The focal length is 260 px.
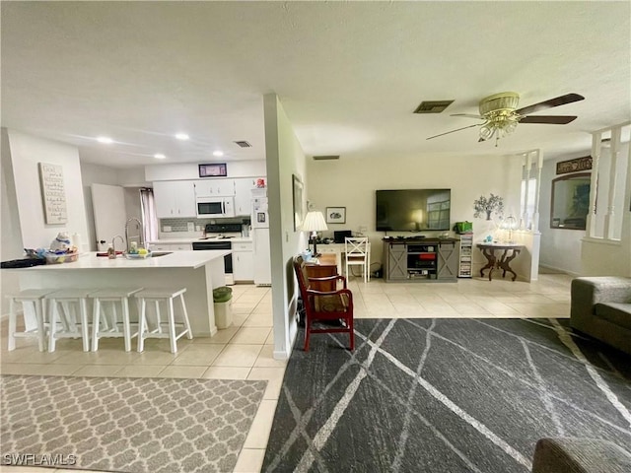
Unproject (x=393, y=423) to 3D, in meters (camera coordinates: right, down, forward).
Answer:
(0.52, 1.24, 1.70)

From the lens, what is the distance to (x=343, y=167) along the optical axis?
5.43 meters

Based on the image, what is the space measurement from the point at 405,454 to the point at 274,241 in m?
1.77

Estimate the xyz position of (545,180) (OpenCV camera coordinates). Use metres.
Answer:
(5.07, -1.23, 5.65)

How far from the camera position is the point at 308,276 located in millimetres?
3152

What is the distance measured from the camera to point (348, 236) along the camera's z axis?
5309mm

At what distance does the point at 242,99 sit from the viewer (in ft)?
7.72

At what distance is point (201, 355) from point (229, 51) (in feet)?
8.64

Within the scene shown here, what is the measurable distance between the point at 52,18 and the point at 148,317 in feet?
8.97

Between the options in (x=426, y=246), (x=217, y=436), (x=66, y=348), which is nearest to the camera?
(x=217, y=436)

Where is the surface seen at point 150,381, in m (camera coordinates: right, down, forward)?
(-1.40, 1.23, 2.18)

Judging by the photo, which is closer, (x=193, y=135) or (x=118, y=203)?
(x=193, y=135)

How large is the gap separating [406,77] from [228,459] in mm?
2872

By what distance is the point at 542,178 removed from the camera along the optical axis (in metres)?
5.71

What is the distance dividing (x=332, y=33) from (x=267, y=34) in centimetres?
38

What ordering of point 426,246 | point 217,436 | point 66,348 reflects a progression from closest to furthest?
1. point 217,436
2. point 66,348
3. point 426,246

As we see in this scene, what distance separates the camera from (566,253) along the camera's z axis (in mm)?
5262

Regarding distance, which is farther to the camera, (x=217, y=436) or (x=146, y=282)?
(x=146, y=282)

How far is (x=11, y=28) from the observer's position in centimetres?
142

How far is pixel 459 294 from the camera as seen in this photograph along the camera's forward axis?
4.23 m

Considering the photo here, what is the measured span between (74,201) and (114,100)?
247 centimetres

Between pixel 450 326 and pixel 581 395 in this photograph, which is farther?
pixel 450 326

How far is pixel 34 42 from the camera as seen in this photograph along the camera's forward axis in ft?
5.07
